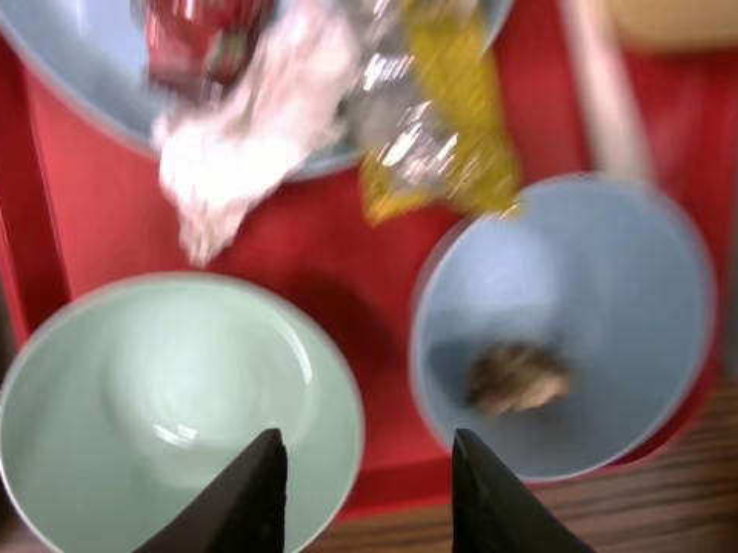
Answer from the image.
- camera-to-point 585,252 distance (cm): 22.2
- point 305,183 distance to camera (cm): 20.1
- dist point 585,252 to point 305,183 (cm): 12.7
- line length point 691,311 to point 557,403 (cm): 6.9
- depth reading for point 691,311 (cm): 19.2
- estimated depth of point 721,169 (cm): 21.8
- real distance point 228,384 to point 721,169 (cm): 23.6
